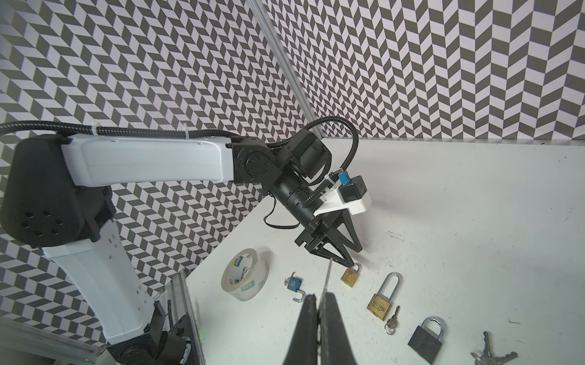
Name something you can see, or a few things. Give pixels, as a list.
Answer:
- key (327, 278)

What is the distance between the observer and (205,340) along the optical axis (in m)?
0.453

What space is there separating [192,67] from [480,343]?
857 millimetres

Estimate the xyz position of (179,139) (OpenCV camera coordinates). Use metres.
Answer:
(-0.183, -0.069, 0.274)

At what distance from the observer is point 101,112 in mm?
511

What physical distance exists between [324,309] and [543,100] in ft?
1.774

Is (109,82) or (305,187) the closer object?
(305,187)

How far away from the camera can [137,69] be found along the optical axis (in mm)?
537

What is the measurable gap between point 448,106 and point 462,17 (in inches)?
6.49

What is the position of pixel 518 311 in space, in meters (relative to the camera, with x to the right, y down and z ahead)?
(0.251, 0.136, 0.250)

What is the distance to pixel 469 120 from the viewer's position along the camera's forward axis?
18.69 inches

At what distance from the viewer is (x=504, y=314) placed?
0.254m

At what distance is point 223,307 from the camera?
0.493m

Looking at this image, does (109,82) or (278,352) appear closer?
(278,352)

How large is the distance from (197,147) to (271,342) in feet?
1.121

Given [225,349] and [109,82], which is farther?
[109,82]

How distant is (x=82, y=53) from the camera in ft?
1.561

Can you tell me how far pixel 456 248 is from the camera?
0.334 meters
